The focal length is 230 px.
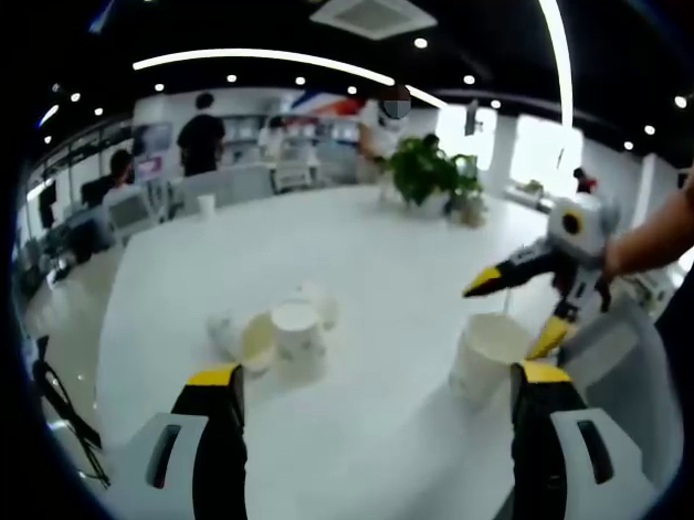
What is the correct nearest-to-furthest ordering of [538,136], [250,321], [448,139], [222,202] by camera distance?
[250,321], [222,202], [538,136], [448,139]

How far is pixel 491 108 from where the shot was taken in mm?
4185

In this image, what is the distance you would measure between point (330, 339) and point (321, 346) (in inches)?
3.35

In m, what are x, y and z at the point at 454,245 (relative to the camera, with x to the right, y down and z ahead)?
(0.350, -0.049, 0.715)

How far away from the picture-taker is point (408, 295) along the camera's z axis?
0.46 m

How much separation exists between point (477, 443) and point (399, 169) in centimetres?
100.2

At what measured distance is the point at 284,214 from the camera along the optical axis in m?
0.93

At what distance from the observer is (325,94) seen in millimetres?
5580

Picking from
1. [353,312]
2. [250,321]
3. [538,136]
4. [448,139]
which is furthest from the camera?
[448,139]

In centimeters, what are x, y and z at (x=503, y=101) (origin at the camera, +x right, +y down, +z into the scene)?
(366.2, -397.2, 382.2)

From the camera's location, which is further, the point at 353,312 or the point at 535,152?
the point at 535,152

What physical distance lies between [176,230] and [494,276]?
1.03m

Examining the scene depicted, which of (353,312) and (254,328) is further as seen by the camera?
(353,312)

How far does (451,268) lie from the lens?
1.865ft

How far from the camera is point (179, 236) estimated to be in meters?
0.72

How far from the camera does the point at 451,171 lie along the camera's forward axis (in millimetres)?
834

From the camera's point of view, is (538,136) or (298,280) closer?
(298,280)

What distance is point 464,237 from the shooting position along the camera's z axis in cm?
78.6

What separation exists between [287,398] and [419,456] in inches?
6.66

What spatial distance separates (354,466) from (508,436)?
189mm

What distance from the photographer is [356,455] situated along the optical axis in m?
0.18

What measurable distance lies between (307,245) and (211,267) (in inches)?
10.79

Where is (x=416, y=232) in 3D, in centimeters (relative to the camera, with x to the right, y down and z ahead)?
(24.2, -9.8, 80.4)
